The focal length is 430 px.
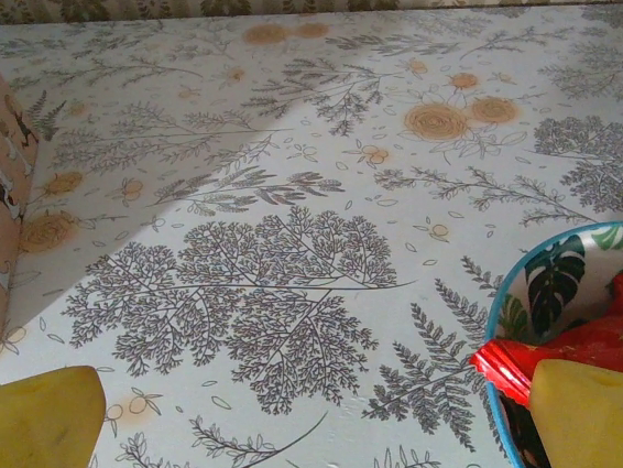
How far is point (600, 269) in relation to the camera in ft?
0.493

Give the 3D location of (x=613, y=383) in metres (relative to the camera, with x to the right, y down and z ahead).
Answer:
(0.055, 0.027, 0.078)

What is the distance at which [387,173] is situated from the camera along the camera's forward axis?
0.818 feet

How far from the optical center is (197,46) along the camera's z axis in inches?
14.24

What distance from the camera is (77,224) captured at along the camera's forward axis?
0.235 m

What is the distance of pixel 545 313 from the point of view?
15.0cm

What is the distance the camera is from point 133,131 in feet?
0.943

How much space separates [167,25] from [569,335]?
1.322 feet

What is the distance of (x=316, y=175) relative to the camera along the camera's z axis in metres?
0.251

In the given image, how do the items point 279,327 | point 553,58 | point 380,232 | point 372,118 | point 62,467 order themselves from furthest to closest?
point 553,58 > point 372,118 > point 380,232 > point 279,327 > point 62,467

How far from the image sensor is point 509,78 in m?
0.308

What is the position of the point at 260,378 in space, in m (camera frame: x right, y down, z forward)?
(-0.021, 0.058, 0.176)

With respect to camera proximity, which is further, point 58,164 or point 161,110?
point 161,110

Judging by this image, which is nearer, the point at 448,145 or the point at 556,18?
the point at 448,145

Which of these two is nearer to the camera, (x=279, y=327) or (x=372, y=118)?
(x=279, y=327)

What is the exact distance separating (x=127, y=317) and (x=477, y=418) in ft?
0.504

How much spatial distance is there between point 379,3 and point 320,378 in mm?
363

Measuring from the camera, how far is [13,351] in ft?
0.617

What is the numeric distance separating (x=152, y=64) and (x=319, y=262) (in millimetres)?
244

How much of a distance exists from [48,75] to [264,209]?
0.806 feet

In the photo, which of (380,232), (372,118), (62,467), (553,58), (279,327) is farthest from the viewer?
(553,58)

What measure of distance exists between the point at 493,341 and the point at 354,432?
0.236 ft

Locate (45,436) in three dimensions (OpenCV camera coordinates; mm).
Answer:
(-47, 36, 76)
